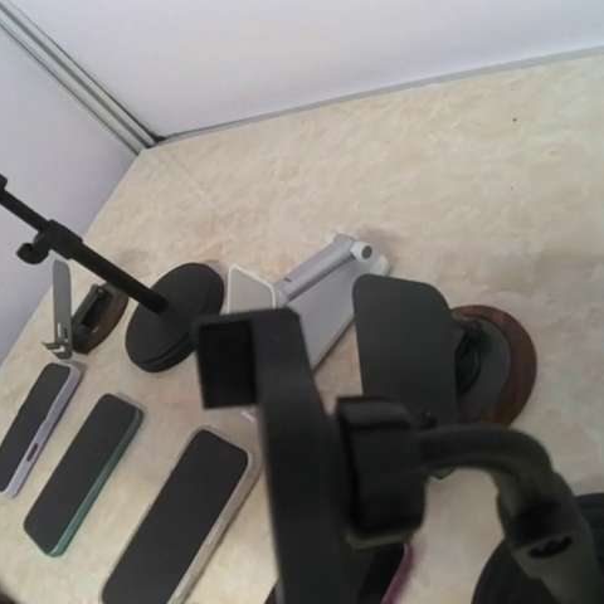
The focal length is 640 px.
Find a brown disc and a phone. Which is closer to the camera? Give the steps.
Brown disc: pixel (519, 386), depth ≈ 32.6 cm
Phone: pixel (96, 449), depth ≈ 53.7 cm
Compare the depths: 32.6 < 53.7
Closer: brown disc
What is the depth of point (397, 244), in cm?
46.0
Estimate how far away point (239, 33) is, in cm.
66.6
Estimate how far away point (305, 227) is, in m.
0.55
